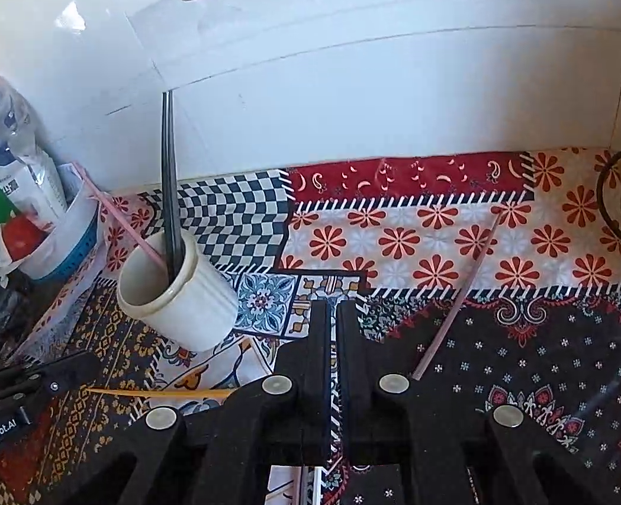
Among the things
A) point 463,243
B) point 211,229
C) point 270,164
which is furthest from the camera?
point 211,229

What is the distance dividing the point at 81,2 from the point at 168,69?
13.5cm

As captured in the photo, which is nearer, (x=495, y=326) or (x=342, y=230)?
(x=495, y=326)

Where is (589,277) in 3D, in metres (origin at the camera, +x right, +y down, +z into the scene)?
(0.240, 0.028, 0.248)

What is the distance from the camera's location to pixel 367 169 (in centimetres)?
35.9

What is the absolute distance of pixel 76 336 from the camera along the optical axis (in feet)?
1.396

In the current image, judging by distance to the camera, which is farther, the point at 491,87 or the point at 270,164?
the point at 270,164

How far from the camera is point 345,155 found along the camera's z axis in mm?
367

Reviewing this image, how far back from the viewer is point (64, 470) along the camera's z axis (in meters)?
0.302

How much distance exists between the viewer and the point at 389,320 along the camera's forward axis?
11.82 inches

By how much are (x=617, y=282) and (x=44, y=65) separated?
680 millimetres

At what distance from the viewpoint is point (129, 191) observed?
514mm

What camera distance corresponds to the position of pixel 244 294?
1.223 feet

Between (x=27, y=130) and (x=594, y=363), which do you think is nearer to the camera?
(x=594, y=363)

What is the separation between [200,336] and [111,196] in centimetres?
33.5

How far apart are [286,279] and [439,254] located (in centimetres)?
15.1

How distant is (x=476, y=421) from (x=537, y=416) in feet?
0.684

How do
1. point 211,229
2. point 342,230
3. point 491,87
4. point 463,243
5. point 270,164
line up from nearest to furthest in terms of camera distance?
point 491,87, point 463,243, point 342,230, point 270,164, point 211,229

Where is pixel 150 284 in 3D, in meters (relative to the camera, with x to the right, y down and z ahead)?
(-0.155, 0.033, 0.330)

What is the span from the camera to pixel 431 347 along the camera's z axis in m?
0.270

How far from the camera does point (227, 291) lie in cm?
34.3

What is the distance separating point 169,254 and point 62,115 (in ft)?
1.046

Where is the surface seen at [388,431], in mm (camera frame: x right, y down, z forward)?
(16, 39, 70)
